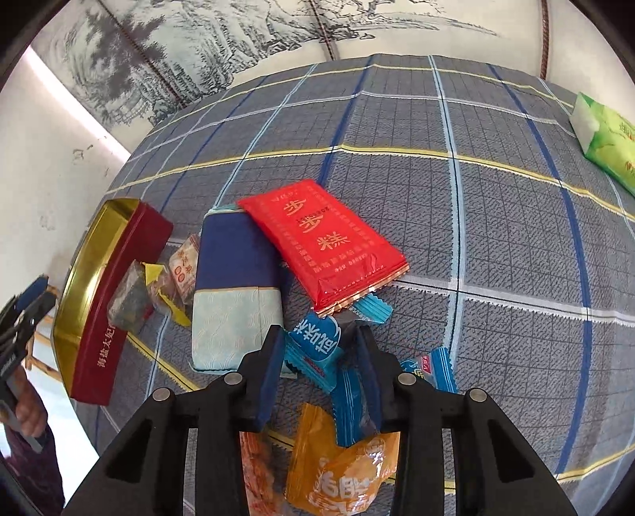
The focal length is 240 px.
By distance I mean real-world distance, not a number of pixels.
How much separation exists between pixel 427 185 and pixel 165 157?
41.7 centimetres

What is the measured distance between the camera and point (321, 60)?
1.369 ft

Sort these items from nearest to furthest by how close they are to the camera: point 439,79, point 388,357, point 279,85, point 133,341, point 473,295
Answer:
point 388,357 → point 473,295 → point 133,341 → point 439,79 → point 279,85

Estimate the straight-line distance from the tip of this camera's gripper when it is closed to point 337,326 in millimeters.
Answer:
22

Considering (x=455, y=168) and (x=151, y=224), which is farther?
(x=151, y=224)

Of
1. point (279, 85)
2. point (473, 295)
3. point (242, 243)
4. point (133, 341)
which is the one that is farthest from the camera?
point (279, 85)

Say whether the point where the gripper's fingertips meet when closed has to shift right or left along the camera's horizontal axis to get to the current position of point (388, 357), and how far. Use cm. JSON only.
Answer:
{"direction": "right", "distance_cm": 2.6}

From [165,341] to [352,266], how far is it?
164 millimetres

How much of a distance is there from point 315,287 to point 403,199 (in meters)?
0.090

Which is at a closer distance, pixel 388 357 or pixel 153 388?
pixel 388 357

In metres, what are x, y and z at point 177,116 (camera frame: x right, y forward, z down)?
(-0.361, 0.461, -0.391)

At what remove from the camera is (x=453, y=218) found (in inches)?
5.44

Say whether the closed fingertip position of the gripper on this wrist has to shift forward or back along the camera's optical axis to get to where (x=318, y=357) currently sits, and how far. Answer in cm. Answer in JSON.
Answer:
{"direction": "back", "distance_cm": 2.2}

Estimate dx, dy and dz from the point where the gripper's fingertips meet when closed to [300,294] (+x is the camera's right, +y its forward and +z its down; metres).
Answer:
(-0.012, 0.019, -0.021)

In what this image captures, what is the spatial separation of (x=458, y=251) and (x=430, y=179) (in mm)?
61

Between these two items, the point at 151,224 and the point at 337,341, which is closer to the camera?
the point at 337,341

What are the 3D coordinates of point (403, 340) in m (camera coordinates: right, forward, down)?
(0.045, 0.119, 0.038)

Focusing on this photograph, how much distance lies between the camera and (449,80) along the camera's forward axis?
0.209m

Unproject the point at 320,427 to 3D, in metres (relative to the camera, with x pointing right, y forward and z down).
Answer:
(0.001, 0.101, 0.077)

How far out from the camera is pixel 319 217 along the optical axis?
14.5 centimetres

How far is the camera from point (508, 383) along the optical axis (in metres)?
0.089

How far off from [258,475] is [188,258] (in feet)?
0.492

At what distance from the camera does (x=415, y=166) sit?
0.537 ft

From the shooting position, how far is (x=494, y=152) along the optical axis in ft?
0.483

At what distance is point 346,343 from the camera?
11.3 centimetres

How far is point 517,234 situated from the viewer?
11.9 cm

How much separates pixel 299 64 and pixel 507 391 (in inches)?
26.41
